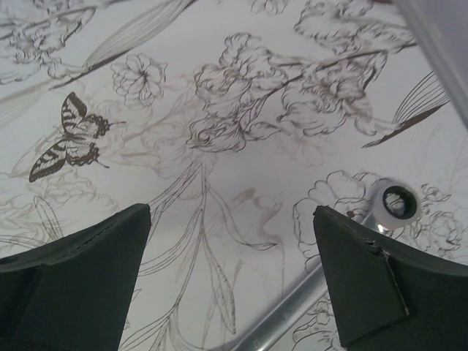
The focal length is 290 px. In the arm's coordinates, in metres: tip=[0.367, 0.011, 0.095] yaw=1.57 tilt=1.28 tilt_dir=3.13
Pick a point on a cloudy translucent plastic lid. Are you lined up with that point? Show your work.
Cloudy translucent plastic lid: pixel (437, 22)
Going straight down, the gripper lands at: (226, 242)
Gap right in the image ~ 0.243 m
Gap up in the image ~ 0.254 m
Image right, in the arm's axes = (cos(yaw), sin(yaw)) = (cos(1.57), sin(1.57)) = (0.001, 1.000)
Image up, in the arm's axes = (-sin(yaw), cos(yaw)) = (-1.000, 0.001)
Move = gap right * image right + gap up * image up = 0.243 * (0.001, 1.000) + 0.254 * (-1.000, 0.001) = (-0.254, 0.243) m
Target = tip + move = (0.367, 0.011) + (-0.254, 0.243) = (0.113, 0.254) m
Distance to move = sqrt((-0.254)**2 + 0.243**2) = 0.352 m
Lined up (within 0.02 m)? 0.352 >= 0.02, so no
